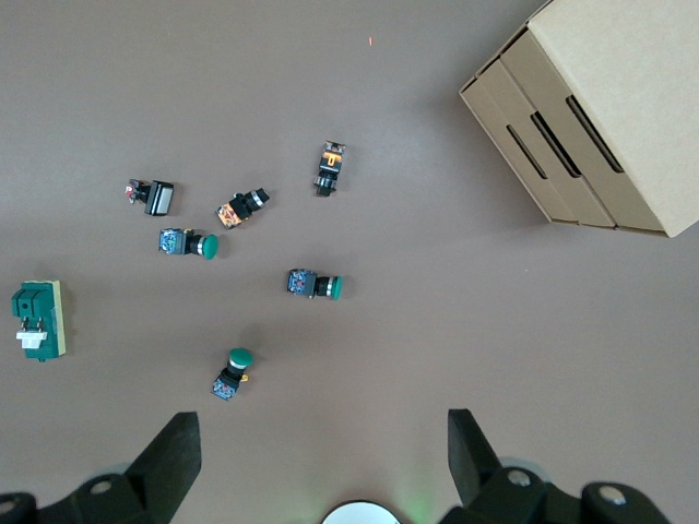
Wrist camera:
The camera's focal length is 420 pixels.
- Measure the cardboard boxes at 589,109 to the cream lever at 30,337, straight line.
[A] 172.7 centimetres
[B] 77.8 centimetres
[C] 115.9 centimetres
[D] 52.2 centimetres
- [B] 77.8 centimetres
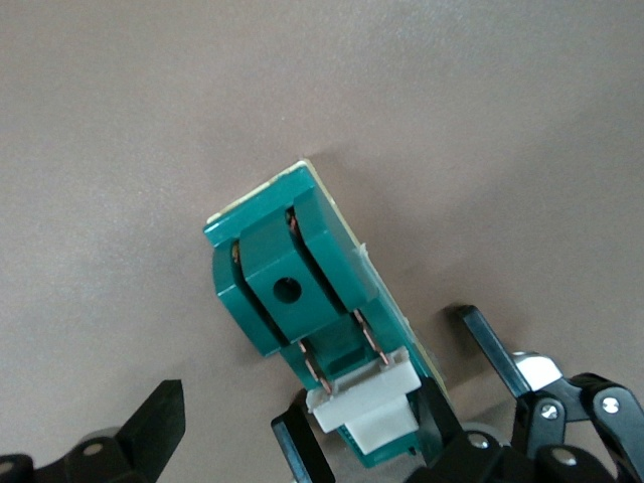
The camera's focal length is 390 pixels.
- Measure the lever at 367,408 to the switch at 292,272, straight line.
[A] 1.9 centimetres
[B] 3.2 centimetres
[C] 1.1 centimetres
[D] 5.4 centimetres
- [D] 5.4 centimetres
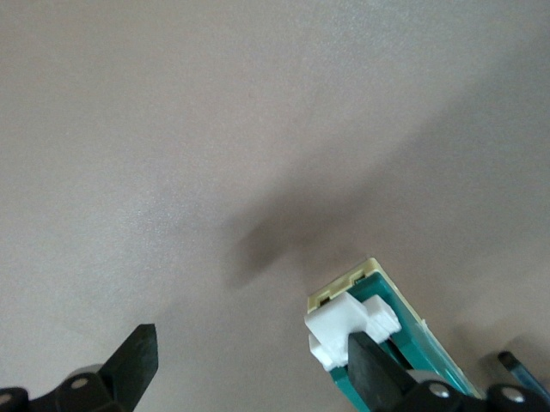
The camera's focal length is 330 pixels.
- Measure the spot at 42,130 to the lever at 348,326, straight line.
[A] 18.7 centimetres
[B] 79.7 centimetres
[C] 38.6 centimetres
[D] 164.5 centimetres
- [A] 18.7 centimetres
